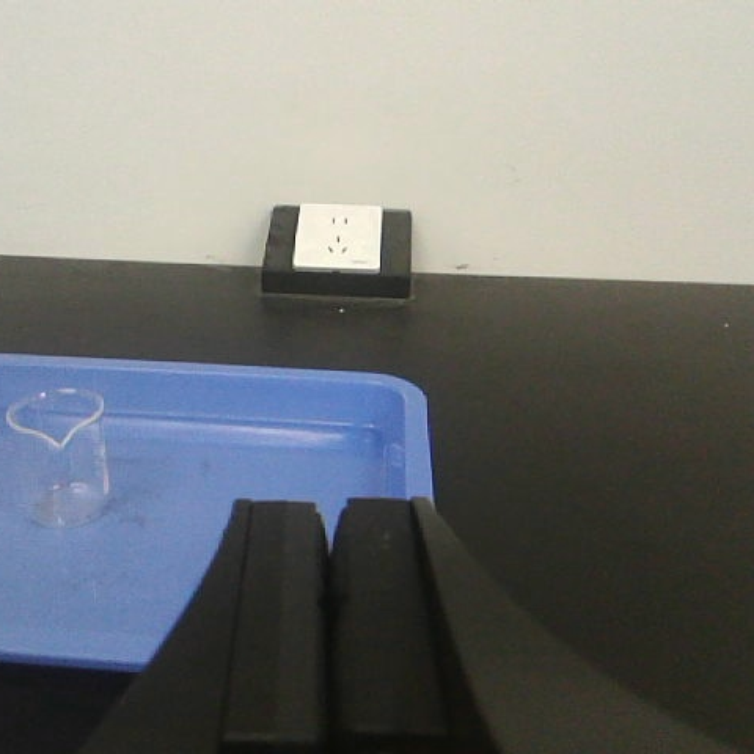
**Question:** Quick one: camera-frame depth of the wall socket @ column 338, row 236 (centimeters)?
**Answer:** 78.5 centimeters

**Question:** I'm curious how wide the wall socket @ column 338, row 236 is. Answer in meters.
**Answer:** 0.086 meters

